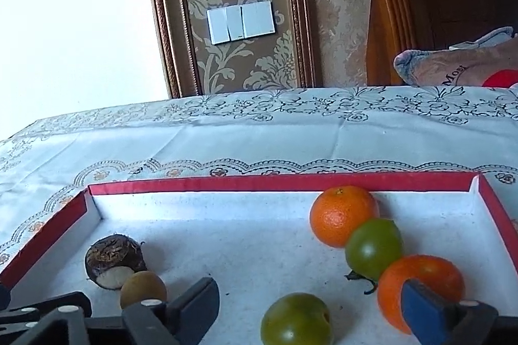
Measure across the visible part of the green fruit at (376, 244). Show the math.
Real size ≈ 3.4 cm
Opposite edges: (352, 270), (395, 225)
Size in the image = √((395 - 352)² + (270 - 225)²) = 62 px
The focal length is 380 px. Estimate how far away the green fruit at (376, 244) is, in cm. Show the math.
Distance = focal length · real size / size in the image = 380 · 3.4 / 62 = 20.8 cm
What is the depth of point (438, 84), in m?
0.941
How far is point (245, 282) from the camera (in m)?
0.226
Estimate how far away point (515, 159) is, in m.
0.332
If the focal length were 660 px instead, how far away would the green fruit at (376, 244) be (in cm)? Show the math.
Distance = focal length · real size / size in the image = 660 · 3.4 / 62 = 36.2 cm
